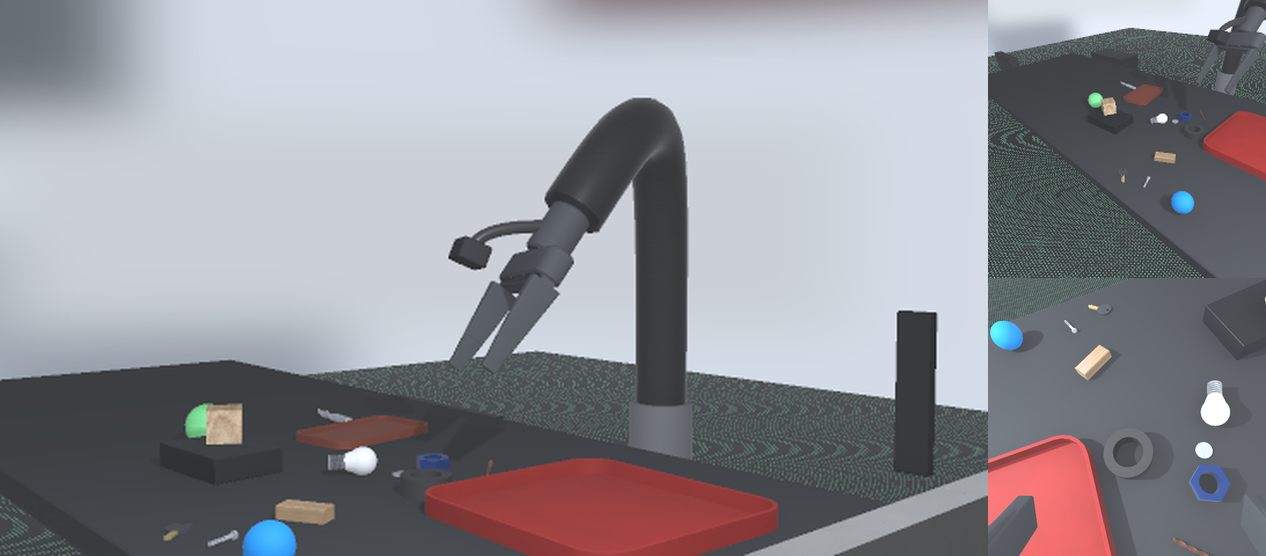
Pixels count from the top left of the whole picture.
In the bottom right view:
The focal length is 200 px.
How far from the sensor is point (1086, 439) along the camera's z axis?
0.25m

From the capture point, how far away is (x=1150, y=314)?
1.029 ft

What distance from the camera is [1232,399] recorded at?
0.775ft

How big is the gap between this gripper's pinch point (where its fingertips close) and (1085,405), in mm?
190

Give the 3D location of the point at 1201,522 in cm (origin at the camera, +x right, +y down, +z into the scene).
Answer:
(7.2, 10.2, 19.2)

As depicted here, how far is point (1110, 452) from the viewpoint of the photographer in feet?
0.71

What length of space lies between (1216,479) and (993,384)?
0.32 m

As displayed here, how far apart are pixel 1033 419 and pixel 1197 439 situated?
20.5 centimetres

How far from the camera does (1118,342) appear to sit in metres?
0.30

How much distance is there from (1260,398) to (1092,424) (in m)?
0.20

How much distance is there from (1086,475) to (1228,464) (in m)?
0.15

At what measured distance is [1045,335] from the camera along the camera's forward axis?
330mm

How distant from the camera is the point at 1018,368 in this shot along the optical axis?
12.23 inches

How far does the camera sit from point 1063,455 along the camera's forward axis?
24.0cm

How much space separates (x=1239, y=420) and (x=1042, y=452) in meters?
0.23

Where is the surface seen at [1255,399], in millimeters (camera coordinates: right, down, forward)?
(152, -21, 231)

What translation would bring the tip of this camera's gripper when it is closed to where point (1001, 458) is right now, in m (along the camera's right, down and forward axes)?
(-0.143, 0.001, 0.138)

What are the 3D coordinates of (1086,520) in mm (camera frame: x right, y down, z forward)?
(-40, 104, 208)

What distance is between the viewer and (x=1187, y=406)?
0.794ft

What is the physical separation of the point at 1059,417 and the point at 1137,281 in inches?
10.57
